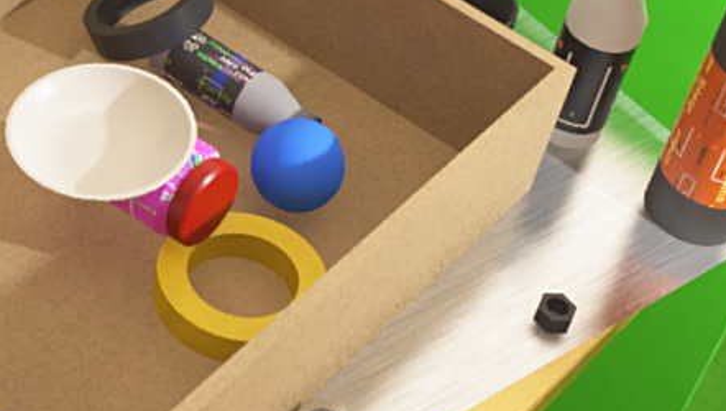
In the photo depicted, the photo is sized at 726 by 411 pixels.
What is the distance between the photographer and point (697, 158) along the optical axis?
50.80 inches

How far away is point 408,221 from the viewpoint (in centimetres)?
111.5

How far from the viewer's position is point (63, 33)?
1.351m

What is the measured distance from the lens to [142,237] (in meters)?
1.218

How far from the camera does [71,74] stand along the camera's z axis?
1.161 m

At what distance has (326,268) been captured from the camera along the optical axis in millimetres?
1235

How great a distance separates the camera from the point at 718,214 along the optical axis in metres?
1.315

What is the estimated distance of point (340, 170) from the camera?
4.068ft
